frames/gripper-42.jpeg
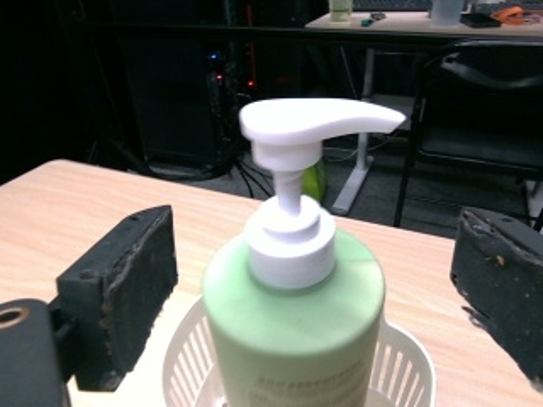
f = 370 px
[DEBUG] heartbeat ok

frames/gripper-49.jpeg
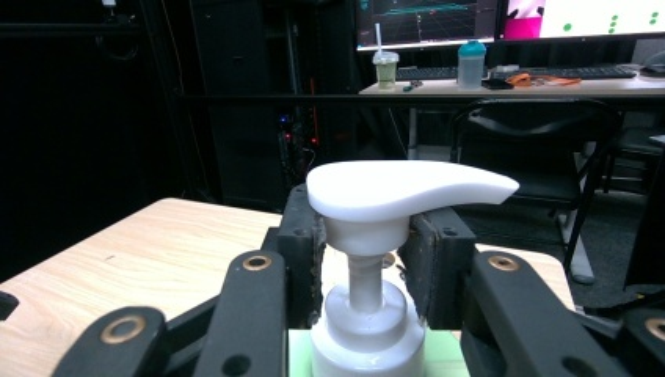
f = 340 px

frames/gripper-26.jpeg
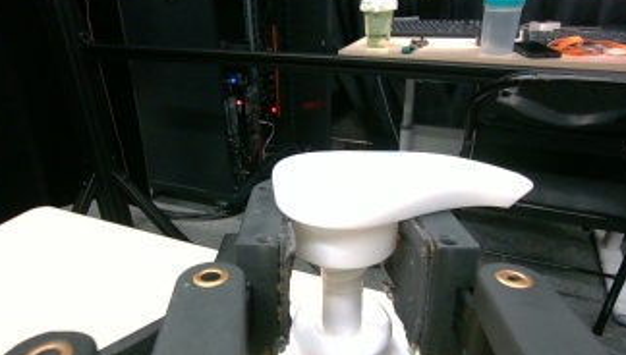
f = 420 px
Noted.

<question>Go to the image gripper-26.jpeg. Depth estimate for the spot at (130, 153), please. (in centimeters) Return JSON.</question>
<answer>{"result_cm": 159.0}</answer>
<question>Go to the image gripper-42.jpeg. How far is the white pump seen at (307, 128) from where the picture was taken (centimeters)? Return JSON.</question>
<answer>{"result_cm": 11.2}</answer>
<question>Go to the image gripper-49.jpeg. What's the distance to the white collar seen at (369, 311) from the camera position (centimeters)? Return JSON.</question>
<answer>{"result_cm": 10.5}</answer>
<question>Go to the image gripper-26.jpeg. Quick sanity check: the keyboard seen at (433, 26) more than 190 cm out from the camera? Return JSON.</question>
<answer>{"result": false}</answer>
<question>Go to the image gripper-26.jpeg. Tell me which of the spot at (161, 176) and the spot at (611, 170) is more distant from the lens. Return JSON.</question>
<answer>{"result": "spot at (161, 176)"}</answer>
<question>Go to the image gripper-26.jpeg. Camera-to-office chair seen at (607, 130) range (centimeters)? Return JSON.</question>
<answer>{"result_cm": 89.2}</answer>
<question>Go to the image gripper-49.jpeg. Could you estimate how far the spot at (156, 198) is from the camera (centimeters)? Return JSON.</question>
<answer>{"result_cm": 169.4}</answer>
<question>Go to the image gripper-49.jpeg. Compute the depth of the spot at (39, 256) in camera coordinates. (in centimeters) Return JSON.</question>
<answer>{"result_cm": 122.6}</answer>
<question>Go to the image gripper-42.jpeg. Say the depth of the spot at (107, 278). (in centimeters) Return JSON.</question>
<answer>{"result_cm": 6.7}</answer>
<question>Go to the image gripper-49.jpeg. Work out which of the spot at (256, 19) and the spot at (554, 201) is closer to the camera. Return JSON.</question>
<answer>{"result": "spot at (554, 201)"}</answer>
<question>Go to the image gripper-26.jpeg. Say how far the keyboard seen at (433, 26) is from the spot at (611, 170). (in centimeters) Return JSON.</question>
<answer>{"result_cm": 65.3}</answer>
